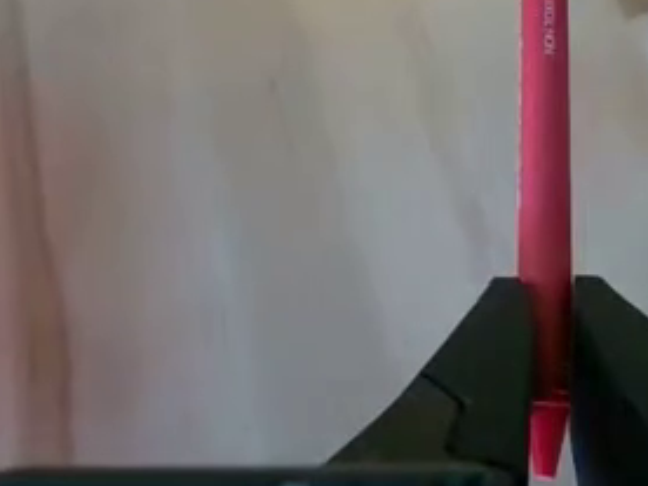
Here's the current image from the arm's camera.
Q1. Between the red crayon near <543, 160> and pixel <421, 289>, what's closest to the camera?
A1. red crayon near <543, 160>

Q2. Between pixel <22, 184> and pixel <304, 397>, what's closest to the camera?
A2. pixel <304, 397>

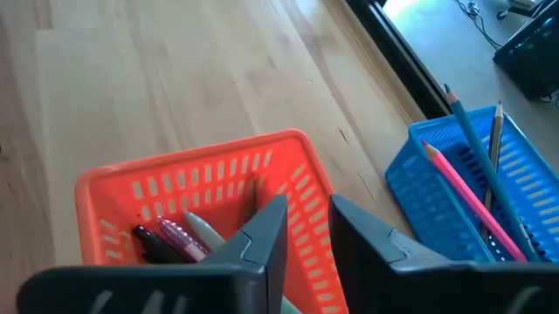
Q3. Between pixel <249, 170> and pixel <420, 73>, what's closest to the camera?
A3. pixel <249, 170>

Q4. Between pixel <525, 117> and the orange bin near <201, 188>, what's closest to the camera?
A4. orange bin near <201, 188>

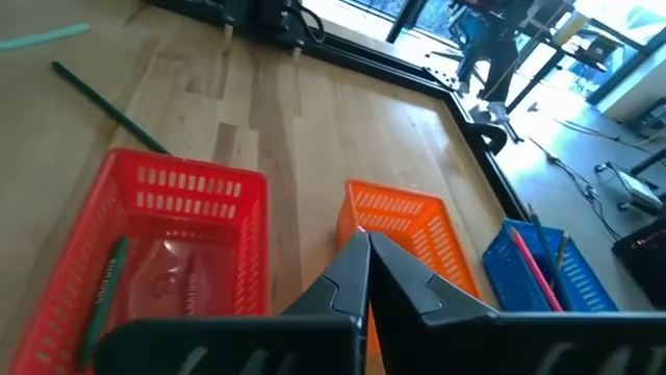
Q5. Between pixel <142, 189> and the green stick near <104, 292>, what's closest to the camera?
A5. green stick near <104, 292>

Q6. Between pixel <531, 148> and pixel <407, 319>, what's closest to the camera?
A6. pixel <407, 319>

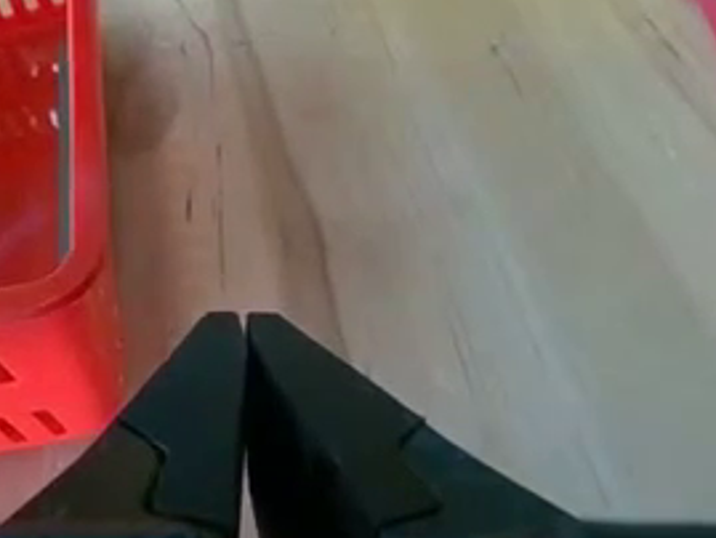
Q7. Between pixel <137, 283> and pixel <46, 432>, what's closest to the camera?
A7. pixel <46, 432>

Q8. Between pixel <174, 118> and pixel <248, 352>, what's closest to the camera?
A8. pixel <248, 352>

